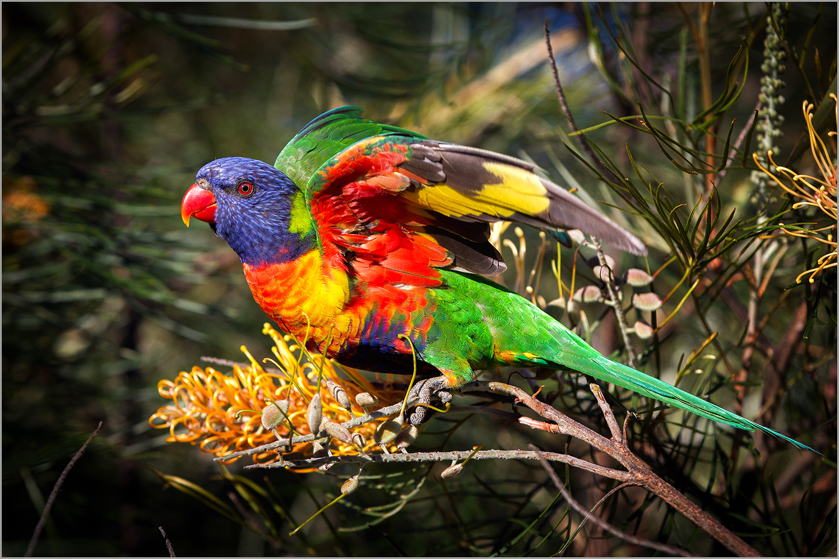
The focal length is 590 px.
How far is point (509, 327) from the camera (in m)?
0.265
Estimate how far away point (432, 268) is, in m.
0.267
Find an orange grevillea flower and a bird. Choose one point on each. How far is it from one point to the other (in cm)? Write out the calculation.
Orange grevillea flower: at (254, 391), depth: about 25.5 cm
Bird: at (408, 257), depth: about 26.4 cm
Gap across the image: about 8.8 cm
Depth gap = 26.4 - 25.5 = 0.9 cm
Straight-line distance = sqrt(gap across the image^2 + depth gap^2) = sqrt(8.8^2 + 0.9^2) = 8.8 cm
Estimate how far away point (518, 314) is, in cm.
26.7
